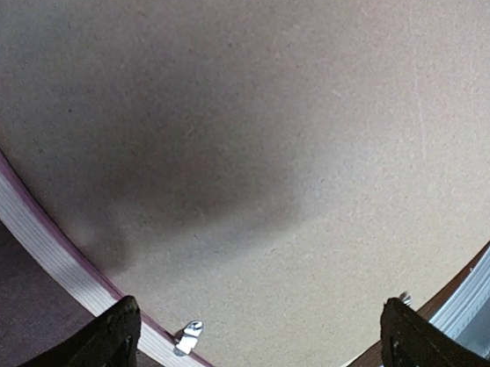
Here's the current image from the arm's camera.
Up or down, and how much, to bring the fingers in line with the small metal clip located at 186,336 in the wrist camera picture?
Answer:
down: 39 mm
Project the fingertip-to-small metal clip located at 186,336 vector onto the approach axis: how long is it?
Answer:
about 15 mm
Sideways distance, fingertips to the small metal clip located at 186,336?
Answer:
left: 35 mm
